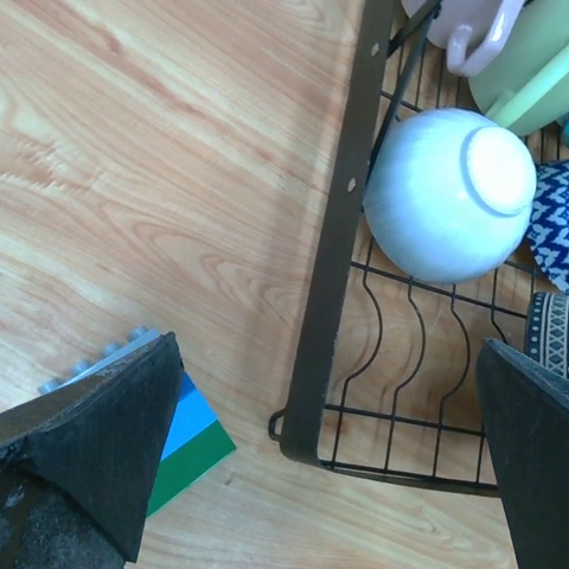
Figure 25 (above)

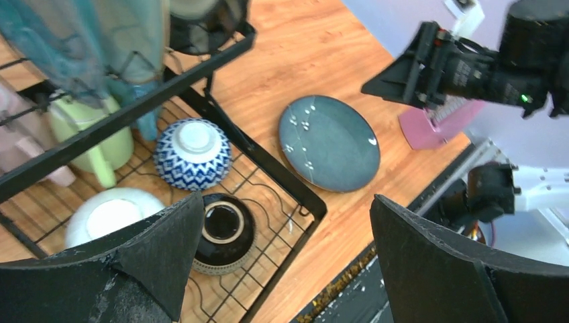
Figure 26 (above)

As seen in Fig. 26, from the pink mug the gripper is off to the right.
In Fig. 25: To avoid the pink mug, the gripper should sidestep left.
